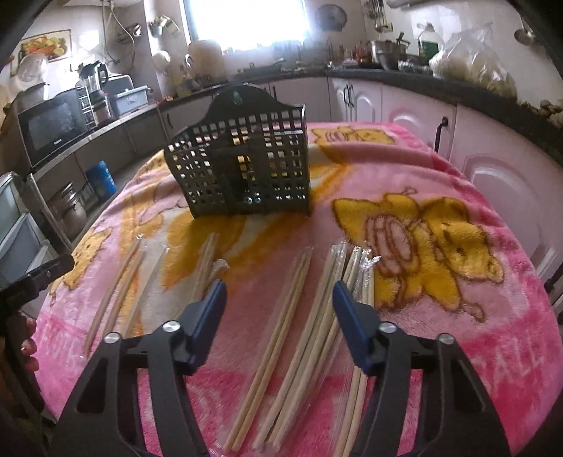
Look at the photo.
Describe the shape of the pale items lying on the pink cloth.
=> They are long, thin and straight, like chopsticks.
Pixel (395, 162) is how far from the camera?
=> approximately 350 mm
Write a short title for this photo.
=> Basket and sticks in a kitchen
Estimate the distance between the camera and the pink cartoon blanket near (457, 316).
=> approximately 133 mm
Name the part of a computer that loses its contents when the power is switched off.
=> RAM
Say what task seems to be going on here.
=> The gripper seems to be about to pick up the thin sticks, perhaps to put them in the black basket.
